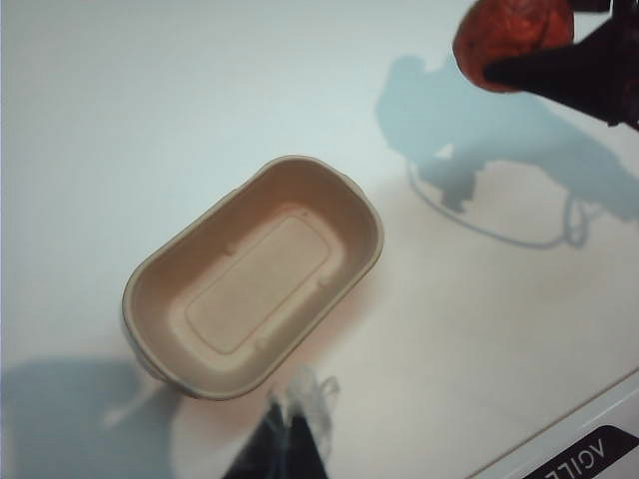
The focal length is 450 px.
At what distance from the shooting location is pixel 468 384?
365mm

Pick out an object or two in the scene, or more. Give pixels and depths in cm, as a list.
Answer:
- beige pulp-paper lunchbox (141, 284): 30.5 cm
- dark label (589, 454): 35.9 cm
- held orange (509, 41): 28.3 cm

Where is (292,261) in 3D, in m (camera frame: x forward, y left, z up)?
(0.371, 0.029, -0.017)

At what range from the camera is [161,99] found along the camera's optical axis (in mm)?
403

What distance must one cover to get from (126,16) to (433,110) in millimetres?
305

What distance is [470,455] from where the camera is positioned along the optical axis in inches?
13.69

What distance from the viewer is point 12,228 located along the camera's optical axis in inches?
13.64

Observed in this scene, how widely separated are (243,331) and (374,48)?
311 millimetres

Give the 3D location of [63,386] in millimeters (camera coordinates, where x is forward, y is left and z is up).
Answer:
(317, 184, -102)

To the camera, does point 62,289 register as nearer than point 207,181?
Yes

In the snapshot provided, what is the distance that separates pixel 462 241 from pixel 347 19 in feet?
0.848

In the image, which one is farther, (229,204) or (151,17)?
(151,17)

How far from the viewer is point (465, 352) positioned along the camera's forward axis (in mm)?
374

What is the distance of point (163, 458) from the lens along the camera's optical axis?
1.028 ft

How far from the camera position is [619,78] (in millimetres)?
252

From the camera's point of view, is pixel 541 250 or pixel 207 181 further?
pixel 541 250

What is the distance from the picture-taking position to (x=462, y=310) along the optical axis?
38.5 cm

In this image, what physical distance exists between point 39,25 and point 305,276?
0.331 m
